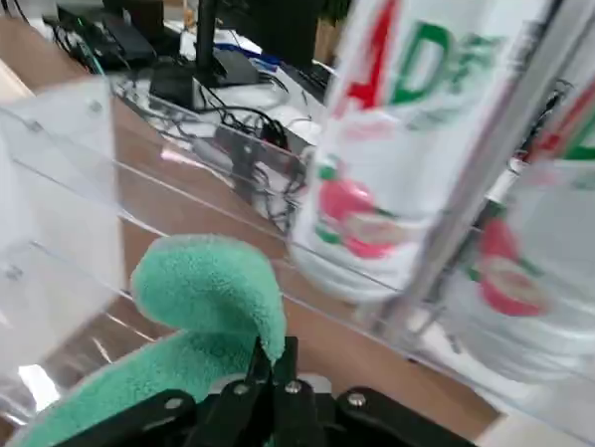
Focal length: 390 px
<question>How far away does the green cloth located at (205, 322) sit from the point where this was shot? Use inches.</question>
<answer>Its depth is about 5.9 in.</answer>
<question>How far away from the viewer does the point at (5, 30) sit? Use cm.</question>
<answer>That's 84.3 cm.</answer>
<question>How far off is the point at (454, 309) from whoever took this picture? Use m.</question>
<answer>The point at (454, 309) sits about 0.179 m away.</answer>
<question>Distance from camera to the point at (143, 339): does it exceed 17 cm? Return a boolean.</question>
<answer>True</answer>
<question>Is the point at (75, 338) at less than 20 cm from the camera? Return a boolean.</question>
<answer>False</answer>
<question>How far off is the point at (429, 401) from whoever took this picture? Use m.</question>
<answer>I'd say 0.362 m.</answer>
